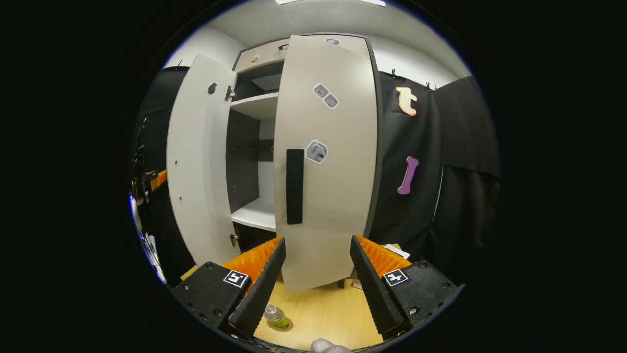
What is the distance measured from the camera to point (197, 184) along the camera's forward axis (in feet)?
1.04

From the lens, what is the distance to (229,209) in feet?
1.53

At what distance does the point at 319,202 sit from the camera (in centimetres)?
33.1

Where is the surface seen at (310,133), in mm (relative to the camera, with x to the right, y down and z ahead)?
(-7, -128, 289)

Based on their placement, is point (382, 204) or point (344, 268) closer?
point (344, 268)

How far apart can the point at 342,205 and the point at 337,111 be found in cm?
25.4

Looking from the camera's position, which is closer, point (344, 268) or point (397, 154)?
point (344, 268)

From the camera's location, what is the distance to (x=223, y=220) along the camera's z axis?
0.43 meters

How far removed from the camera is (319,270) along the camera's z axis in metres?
0.38

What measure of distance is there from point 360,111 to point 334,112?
0.243 ft

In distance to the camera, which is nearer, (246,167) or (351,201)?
(351,201)

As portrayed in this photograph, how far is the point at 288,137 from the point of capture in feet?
0.91

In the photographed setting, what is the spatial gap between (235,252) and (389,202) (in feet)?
3.17

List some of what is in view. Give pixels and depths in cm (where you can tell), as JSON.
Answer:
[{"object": "coaster", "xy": [285, 329]}, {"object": "cabinet", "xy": [254, 162], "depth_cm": 64.7}, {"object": "table", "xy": [323, 314]}]

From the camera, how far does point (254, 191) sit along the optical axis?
0.67 meters

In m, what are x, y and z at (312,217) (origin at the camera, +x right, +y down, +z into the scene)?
(-0.003, 0.075, 0.333)

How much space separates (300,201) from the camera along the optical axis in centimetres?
30.3

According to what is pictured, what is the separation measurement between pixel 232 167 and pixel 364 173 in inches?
17.77
